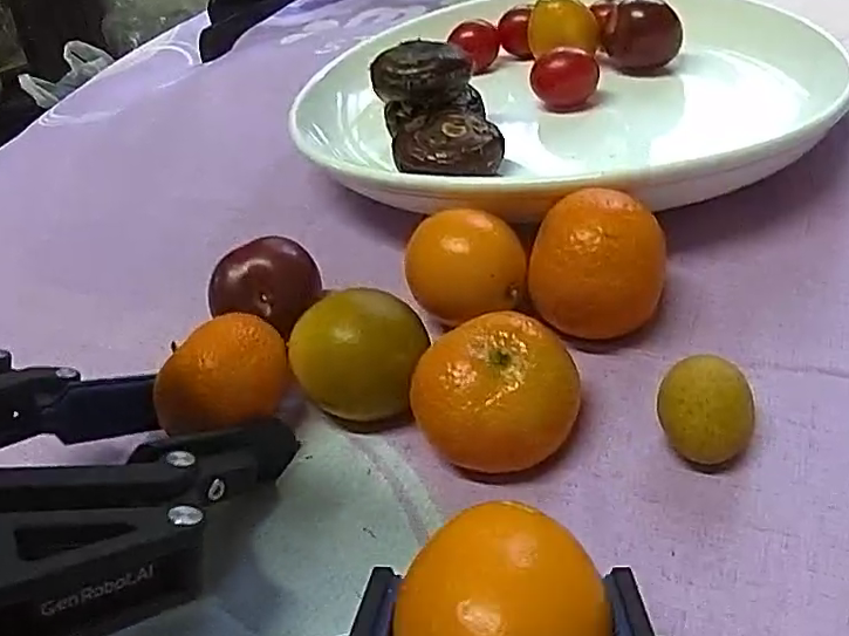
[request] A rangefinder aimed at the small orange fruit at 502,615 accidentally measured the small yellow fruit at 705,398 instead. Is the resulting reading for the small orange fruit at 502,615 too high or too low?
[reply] too high
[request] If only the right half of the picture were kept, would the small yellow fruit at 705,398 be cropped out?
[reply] no
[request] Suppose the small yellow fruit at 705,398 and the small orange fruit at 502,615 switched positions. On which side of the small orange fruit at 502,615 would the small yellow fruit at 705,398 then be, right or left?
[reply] left
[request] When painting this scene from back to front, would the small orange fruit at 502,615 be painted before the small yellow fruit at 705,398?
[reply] no
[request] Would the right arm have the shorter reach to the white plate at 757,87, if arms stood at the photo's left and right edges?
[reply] yes
